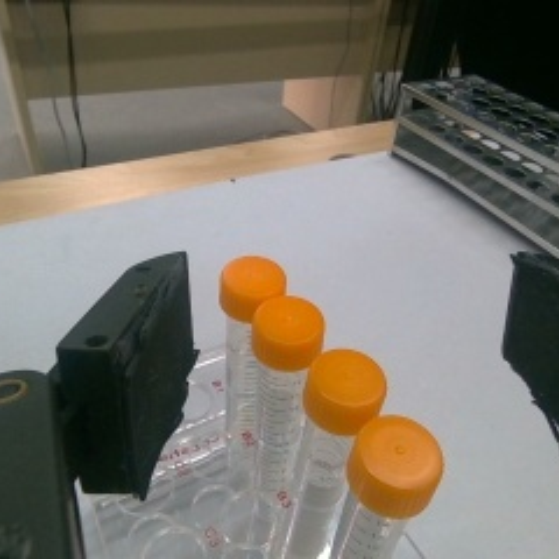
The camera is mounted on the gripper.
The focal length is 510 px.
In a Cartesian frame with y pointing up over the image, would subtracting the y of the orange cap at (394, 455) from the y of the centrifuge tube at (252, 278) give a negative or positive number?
Positive
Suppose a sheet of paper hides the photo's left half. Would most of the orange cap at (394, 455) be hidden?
No
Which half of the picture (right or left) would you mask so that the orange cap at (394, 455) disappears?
Right
